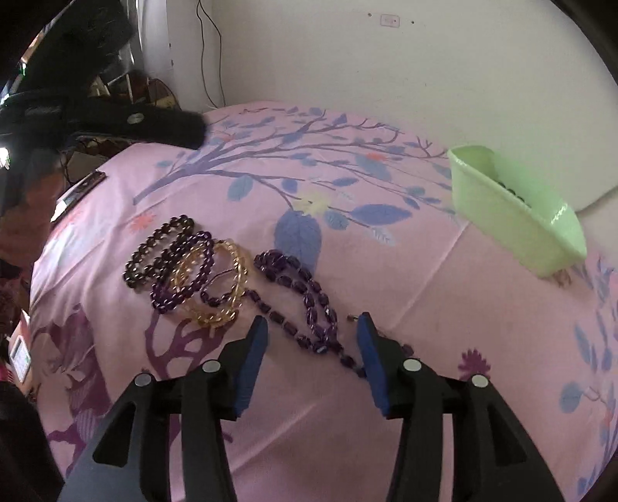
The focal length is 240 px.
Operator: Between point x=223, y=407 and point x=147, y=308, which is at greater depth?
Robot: point x=147, y=308
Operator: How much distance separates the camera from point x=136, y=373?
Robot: 10.3 cm
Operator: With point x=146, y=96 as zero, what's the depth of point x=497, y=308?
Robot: -35.6 cm
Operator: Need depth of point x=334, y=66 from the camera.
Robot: 33.3 cm
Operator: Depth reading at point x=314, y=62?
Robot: 34.9 cm
